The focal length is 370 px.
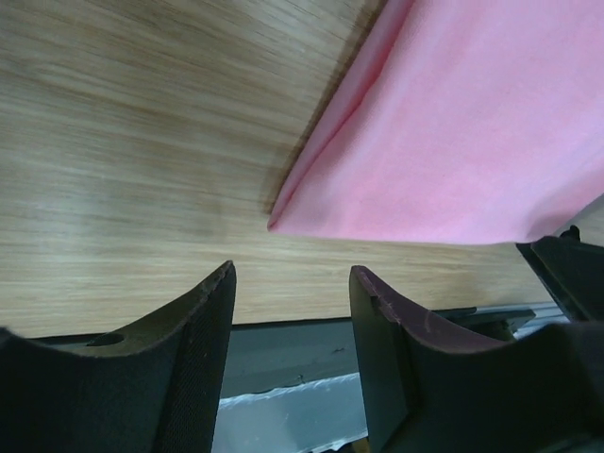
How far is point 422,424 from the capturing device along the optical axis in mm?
68

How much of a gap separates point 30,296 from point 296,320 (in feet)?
0.500

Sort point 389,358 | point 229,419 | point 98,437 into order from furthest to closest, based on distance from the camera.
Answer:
1. point 229,419
2. point 389,358
3. point 98,437

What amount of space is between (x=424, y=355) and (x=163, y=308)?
6.8 centimetres

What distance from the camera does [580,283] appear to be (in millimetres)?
225

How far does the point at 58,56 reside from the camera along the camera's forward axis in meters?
0.089

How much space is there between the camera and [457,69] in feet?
0.407

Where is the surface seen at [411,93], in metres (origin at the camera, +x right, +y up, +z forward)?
(0.037, 0.045, 0.124)

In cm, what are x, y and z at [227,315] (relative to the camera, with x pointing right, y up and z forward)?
(-2.7, -3.1, 13.2)

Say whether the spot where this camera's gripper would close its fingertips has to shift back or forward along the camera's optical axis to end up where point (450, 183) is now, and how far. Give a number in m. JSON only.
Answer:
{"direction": "forward", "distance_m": 0.020}

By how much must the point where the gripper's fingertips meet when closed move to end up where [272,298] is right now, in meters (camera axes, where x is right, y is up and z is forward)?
(-0.015, -0.023, 0.067)

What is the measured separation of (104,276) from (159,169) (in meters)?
0.059

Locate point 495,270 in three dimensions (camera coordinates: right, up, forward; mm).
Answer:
(168, -36, 320)

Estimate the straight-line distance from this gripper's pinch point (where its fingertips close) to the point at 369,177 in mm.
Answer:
49

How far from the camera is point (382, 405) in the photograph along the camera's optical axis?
96 mm

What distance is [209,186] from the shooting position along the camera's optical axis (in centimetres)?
13.6

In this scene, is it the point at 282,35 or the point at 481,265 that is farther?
the point at 481,265

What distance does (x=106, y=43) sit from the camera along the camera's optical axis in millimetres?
90

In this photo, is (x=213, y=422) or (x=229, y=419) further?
(x=229, y=419)

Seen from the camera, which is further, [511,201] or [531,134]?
[511,201]

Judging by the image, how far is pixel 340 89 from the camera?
0.124m

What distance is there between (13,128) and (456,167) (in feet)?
0.520

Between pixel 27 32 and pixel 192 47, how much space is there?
36mm

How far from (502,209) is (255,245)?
5.43 inches

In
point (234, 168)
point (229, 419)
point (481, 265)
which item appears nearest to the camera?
point (234, 168)

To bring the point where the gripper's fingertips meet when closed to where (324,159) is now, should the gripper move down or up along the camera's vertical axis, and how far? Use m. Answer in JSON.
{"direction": "up", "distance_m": 0.043}

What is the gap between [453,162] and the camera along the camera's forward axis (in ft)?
0.525
